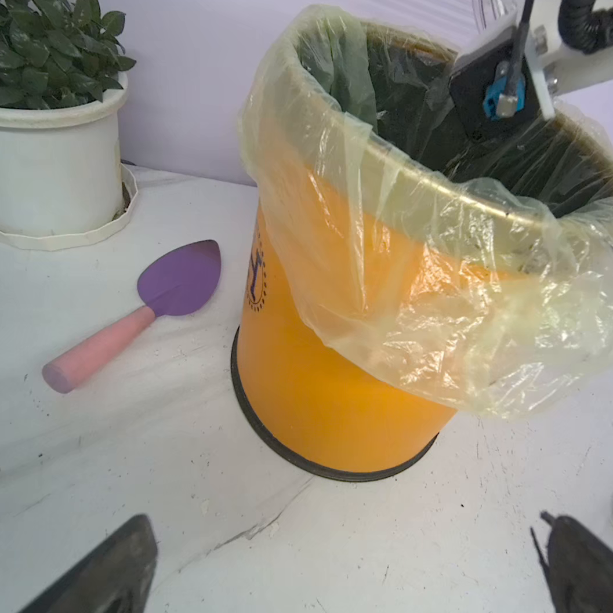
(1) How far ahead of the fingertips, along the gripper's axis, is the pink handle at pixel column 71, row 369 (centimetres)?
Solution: That'd be 18.6 centimetres.
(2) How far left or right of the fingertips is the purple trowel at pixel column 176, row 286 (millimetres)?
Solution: Roughly 190 millimetres left.
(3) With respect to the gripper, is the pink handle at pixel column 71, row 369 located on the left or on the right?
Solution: Going by the photo, left.
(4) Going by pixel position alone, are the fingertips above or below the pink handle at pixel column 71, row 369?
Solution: In the photo, the fingertips are below the pink handle at pixel column 71, row 369.
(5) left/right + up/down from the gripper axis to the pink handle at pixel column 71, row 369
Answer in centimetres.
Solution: Shift 21.8 centimetres left and 7.9 centimetres down.
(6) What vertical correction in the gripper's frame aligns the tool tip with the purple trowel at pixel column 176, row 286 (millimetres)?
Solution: Go 70 millimetres down.
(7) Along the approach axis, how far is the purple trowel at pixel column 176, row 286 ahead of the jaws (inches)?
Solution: 12.4 inches more.
